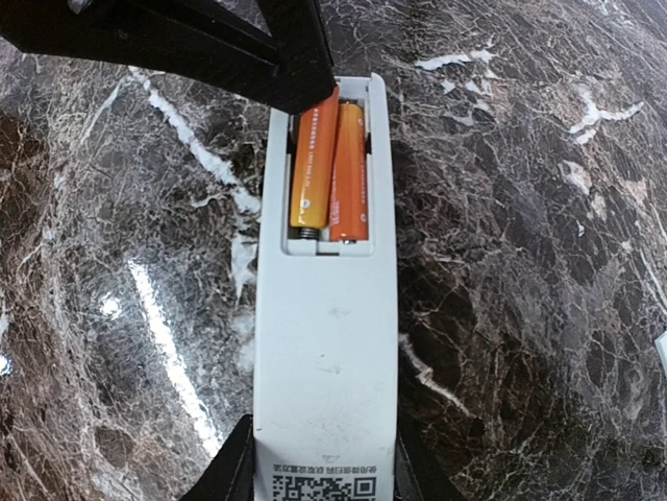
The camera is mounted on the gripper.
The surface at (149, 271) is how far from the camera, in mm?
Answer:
around 114 mm
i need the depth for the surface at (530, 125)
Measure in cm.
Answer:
around 12.2 cm
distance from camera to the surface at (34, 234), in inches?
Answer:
around 4.8 in
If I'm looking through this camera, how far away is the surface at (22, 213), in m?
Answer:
around 0.126 m
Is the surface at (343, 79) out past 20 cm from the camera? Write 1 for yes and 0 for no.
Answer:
0
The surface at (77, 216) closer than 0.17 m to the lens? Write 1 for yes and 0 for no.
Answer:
1
